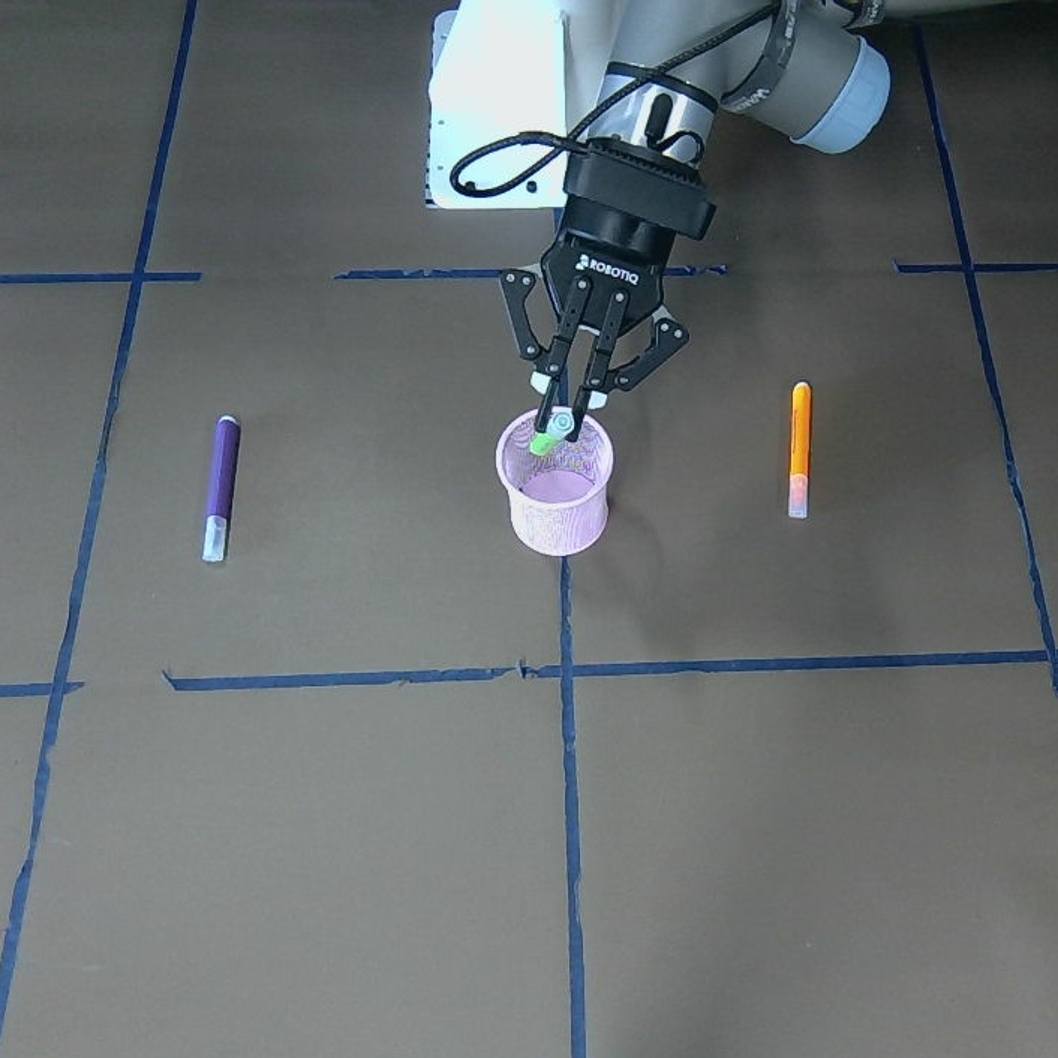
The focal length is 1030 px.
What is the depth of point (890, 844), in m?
0.789
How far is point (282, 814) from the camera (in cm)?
78.1
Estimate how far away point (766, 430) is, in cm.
93.3
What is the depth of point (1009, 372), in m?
0.972
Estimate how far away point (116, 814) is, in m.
0.777
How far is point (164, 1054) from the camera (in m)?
0.711
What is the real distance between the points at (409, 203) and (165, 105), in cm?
28.6
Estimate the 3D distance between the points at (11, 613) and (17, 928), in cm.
24.7
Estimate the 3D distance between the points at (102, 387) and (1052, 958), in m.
0.912
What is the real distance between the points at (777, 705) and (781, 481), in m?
0.202
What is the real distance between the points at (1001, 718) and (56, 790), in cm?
73.7
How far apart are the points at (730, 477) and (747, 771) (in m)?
0.260
